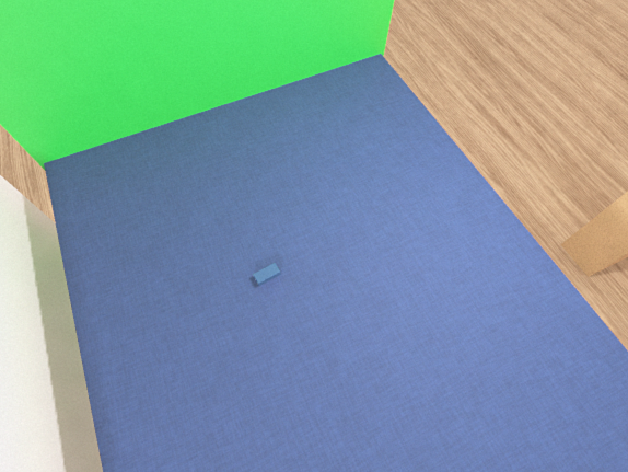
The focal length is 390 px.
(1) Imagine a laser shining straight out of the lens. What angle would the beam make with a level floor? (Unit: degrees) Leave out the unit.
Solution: 61
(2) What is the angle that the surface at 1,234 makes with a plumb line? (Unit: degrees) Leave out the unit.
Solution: 0
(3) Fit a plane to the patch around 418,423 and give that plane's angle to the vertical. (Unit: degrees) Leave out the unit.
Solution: 90
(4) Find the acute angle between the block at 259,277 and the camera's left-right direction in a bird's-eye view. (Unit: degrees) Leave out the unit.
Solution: 32
